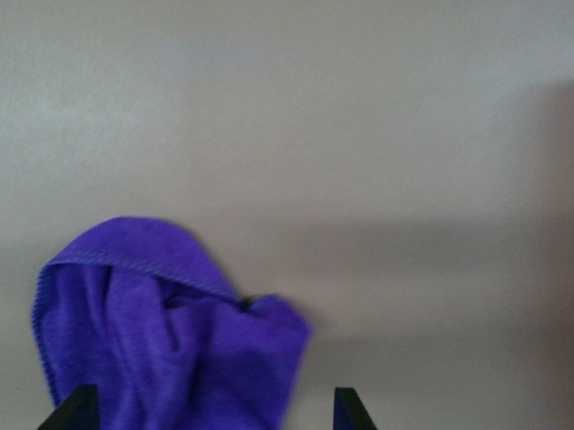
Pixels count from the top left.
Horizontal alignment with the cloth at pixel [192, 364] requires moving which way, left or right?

Left.

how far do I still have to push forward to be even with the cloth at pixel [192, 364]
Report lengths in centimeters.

4.2 cm.

